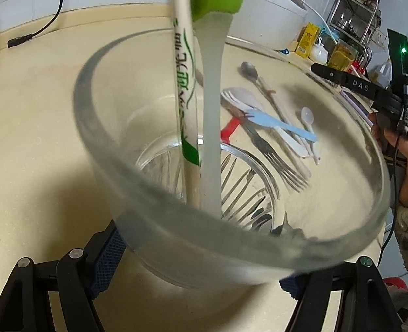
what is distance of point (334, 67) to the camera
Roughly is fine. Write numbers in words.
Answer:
sixteen inches
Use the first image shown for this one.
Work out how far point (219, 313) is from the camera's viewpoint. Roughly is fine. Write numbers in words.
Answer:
four inches
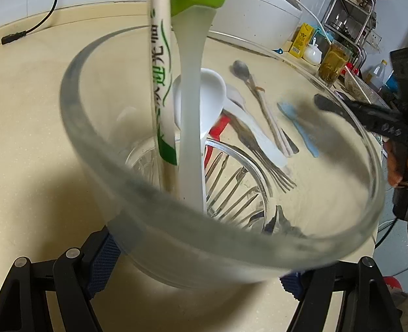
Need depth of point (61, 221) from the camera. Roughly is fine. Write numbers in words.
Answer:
four inches
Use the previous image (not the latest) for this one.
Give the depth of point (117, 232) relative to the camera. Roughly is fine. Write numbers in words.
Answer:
four inches
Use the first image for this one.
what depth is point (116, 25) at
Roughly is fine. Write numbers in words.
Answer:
fourteen inches
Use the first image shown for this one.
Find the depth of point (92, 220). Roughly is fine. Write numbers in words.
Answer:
five inches
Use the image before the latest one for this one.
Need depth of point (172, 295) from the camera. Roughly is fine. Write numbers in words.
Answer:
four inches
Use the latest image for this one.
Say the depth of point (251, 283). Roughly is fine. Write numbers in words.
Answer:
five inches
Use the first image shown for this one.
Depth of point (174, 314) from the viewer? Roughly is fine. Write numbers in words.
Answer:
four inches
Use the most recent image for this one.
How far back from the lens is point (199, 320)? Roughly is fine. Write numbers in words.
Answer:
four inches
